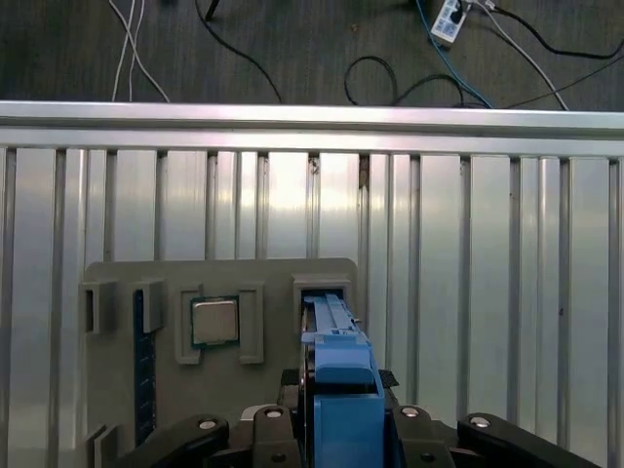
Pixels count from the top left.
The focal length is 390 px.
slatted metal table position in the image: column 488, row 293
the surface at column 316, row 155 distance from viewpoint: 30.9 centimetres
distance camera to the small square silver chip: 28.3 centimetres
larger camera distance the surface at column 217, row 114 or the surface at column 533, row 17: the surface at column 533, row 17
